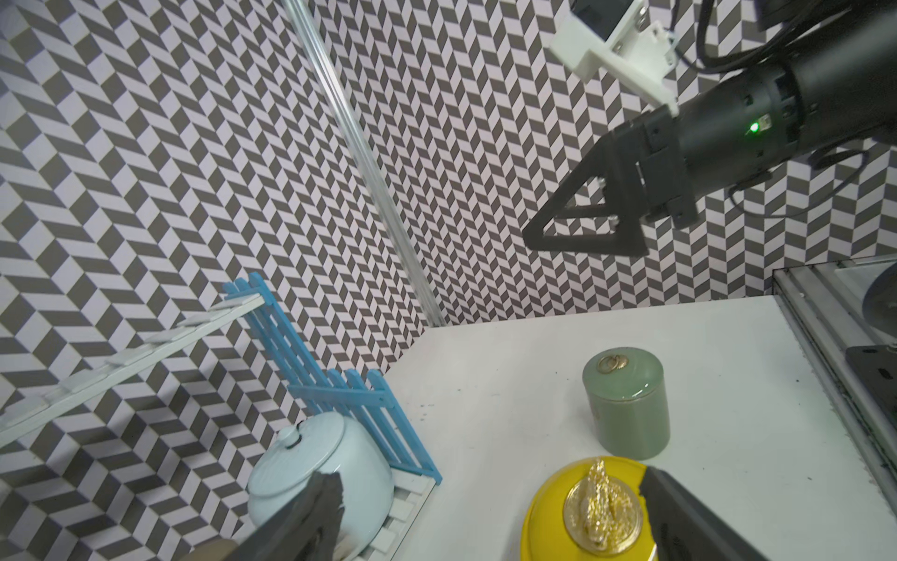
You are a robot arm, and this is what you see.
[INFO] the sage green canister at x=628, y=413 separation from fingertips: 10.6 inches.
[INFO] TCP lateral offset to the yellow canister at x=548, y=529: Right 1.9 inches.
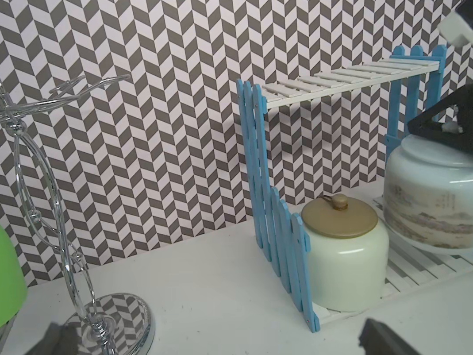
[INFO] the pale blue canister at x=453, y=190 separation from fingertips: 13.8 inches.
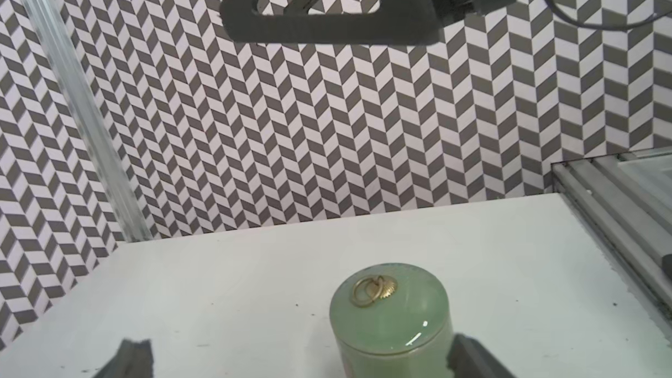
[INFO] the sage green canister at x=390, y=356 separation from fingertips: 6.3 inches.
